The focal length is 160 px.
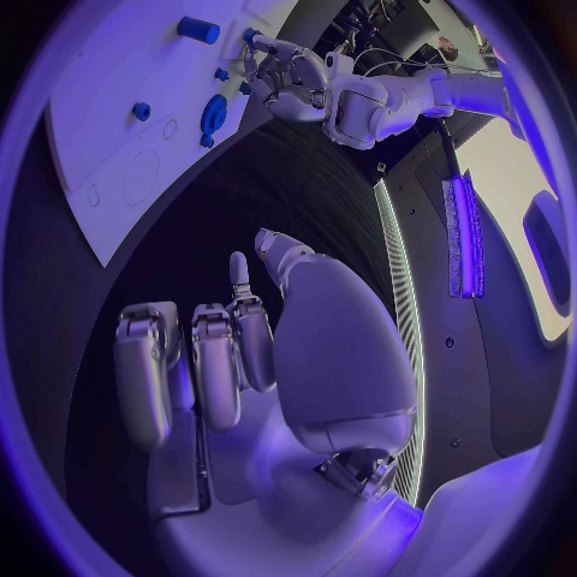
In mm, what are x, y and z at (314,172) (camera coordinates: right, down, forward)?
(291, -878, 1382)

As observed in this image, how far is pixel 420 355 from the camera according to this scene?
1094 mm

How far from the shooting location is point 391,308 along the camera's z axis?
1.497 metres

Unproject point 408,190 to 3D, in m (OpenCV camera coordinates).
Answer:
(1.917, -1.203, 1.897)

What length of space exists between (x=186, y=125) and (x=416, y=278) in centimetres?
201.2

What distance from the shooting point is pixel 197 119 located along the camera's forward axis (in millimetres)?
182

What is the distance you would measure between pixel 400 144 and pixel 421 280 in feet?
7.279

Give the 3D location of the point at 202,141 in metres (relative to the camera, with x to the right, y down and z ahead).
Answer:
(-0.148, -0.214, 0.229)

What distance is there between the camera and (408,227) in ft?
5.674

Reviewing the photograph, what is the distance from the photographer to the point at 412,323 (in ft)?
4.161

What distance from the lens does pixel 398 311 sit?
4.772 ft

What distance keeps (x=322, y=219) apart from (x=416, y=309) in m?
1.180

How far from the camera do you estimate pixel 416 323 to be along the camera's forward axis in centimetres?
123.5

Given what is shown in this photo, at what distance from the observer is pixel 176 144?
0.567ft

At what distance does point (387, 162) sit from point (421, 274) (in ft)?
6.899

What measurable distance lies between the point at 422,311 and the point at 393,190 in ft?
6.195

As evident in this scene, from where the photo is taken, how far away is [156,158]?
15.1 centimetres
